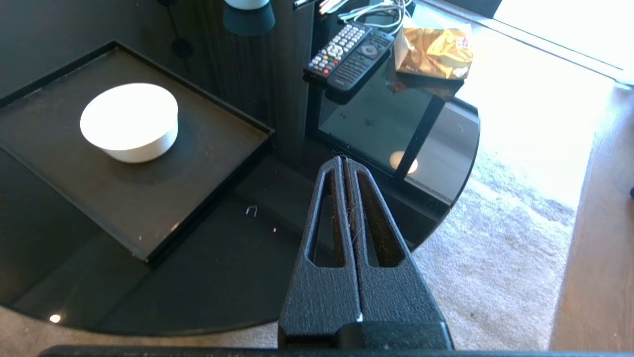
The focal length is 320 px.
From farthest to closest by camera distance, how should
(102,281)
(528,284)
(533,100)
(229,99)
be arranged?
(533,100), (528,284), (229,99), (102,281)

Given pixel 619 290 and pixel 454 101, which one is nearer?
pixel 454 101

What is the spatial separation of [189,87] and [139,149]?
0.524ft

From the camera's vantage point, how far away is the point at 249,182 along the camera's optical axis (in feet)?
1.45

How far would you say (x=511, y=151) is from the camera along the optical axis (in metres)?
1.14

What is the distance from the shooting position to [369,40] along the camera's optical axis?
2.020 ft

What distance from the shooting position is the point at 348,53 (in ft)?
1.93

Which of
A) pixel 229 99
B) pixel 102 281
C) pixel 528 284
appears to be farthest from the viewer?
pixel 528 284

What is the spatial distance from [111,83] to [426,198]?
528 millimetres

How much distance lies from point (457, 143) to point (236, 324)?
421mm

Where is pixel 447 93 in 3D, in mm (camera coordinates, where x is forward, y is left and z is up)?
(580, -238, 160)

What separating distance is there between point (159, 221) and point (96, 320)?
12.0cm

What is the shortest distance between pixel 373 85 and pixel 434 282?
566mm

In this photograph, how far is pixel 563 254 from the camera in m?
0.94

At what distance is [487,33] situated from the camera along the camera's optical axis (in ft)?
4.97

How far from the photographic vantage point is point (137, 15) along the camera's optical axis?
0.64 m

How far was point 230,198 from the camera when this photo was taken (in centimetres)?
42.7

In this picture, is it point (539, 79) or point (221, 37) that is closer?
point (221, 37)

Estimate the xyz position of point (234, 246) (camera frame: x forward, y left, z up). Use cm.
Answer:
(39.2, 10.2, -8.0)

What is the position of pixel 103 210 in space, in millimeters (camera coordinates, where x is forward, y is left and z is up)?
(399, 268, -37)

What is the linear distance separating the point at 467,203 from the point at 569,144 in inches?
21.46

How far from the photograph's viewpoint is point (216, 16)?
0.65 meters
